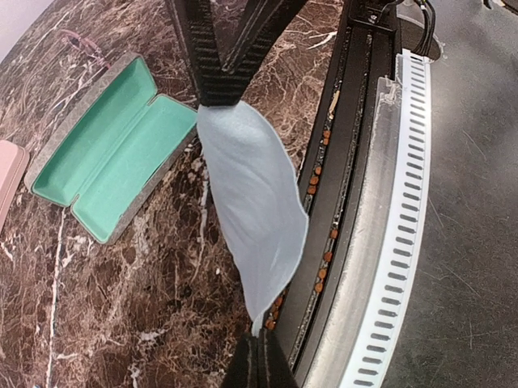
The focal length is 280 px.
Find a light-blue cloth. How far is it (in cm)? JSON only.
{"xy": [261, 214], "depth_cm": 10.8}
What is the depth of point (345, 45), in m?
0.304
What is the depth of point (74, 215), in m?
0.244
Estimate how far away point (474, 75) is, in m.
0.272
